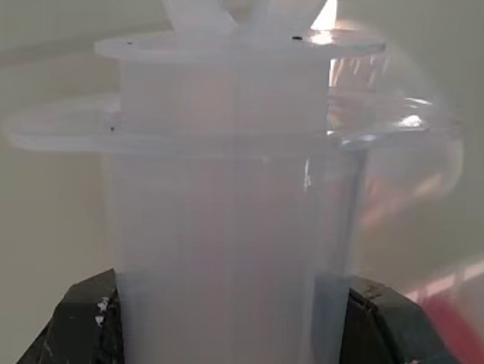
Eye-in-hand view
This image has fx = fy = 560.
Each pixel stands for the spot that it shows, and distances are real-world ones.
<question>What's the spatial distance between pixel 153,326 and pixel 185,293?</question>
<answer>Best guess: 8 millimetres.</answer>
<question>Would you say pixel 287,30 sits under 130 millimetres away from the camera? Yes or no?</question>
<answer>Yes</answer>
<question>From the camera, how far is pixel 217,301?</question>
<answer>Around 79 millimetres.</answer>
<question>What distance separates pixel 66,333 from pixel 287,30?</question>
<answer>52 millimetres</answer>
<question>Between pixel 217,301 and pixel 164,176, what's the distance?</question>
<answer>Straight line: 19 millimetres.</answer>
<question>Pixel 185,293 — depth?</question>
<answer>Depth: 79 millimetres.</answer>
